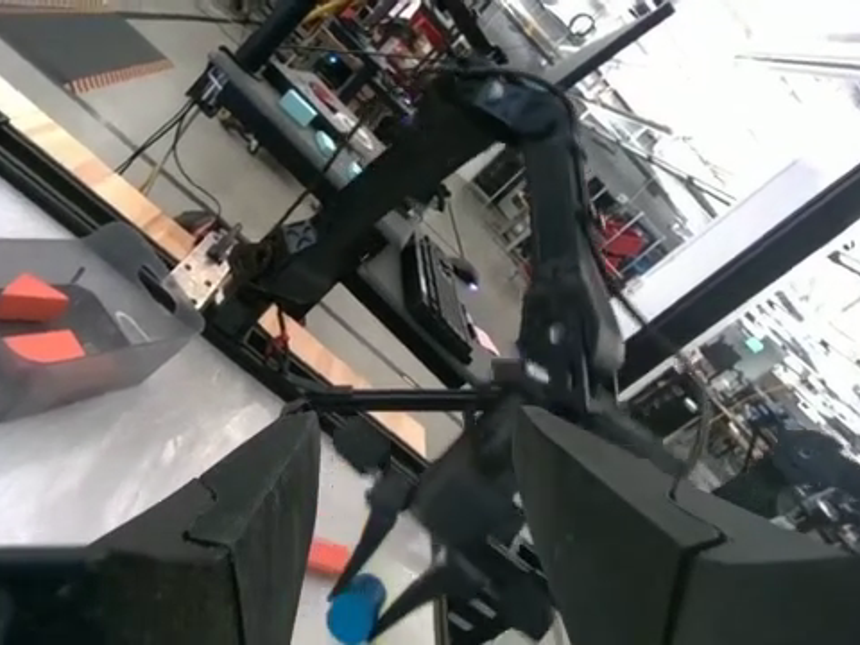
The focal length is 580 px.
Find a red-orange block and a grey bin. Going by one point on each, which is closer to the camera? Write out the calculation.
Red-orange block: pixel (29, 303), depth ≈ 47.3 cm
Grey bin: pixel (133, 321), depth ≈ 56.5 cm
Depths: 47.3 < 56.5
Closer: red-orange block
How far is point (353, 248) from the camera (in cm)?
61.9
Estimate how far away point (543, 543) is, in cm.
9.1
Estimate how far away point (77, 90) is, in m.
2.611
